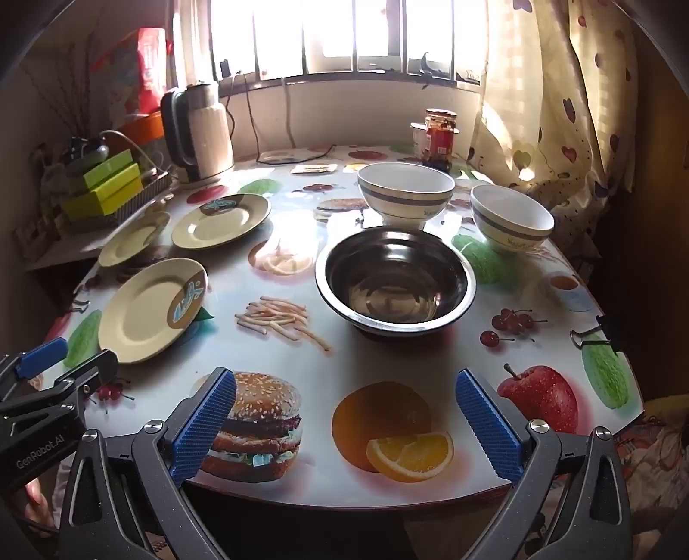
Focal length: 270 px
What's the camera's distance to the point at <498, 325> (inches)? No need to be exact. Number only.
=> 8
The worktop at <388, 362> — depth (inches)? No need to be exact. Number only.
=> 7
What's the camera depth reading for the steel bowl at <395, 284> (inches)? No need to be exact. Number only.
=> 9
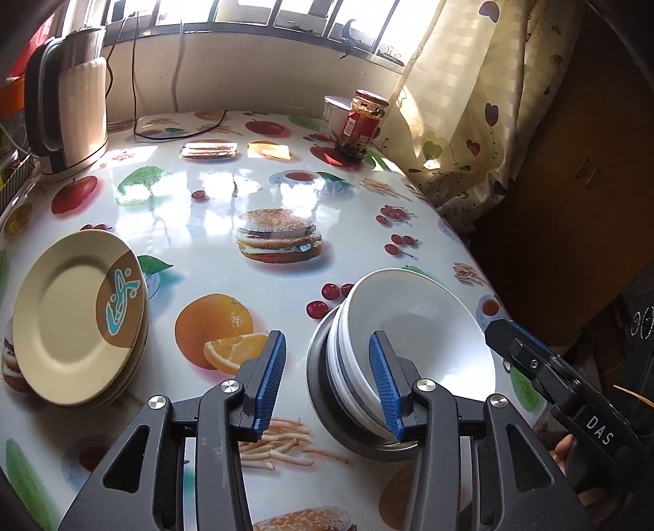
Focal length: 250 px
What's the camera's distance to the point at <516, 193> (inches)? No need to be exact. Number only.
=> 30
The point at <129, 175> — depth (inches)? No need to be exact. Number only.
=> 10
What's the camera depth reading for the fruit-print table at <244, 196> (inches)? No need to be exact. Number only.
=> 11
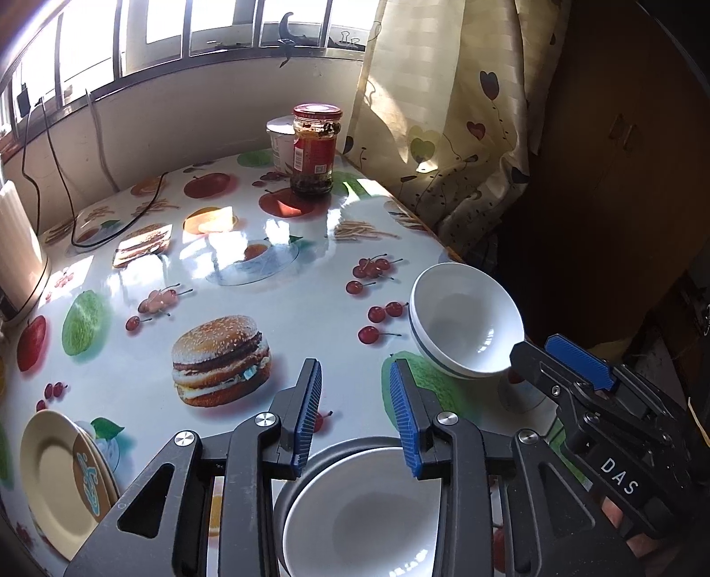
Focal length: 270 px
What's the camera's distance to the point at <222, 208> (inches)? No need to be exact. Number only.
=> 14
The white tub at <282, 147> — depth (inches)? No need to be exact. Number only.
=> 15
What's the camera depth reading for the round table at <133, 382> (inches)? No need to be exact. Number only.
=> 7
